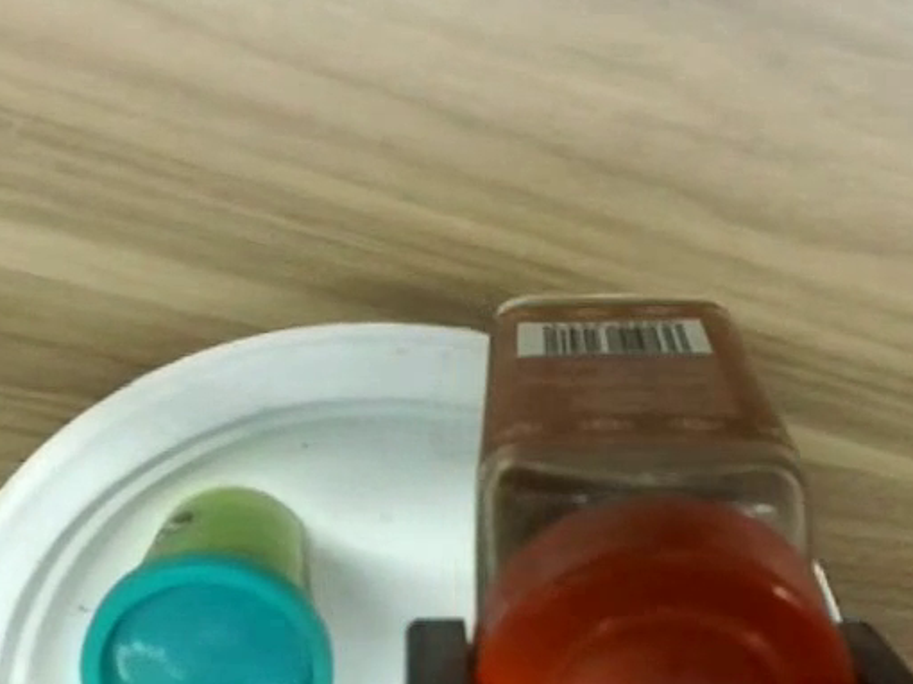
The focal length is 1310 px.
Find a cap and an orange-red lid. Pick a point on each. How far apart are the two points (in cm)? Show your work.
Cap: pixel (204, 647), depth ≈ 26.6 cm
Orange-red lid: pixel (665, 665), depth ≈ 14.6 cm
Gap in the image plane ≈ 7.0 cm
Depth gap = 26.6 − 14.6 = 12.0 cm
Straight-line distance = √(gap in the image plane² + depth gap²) = √(7.0² + 12.0²) = 13.9 cm
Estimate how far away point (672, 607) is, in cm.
14.5
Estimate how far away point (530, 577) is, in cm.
15.1
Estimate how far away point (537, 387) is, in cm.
18.8
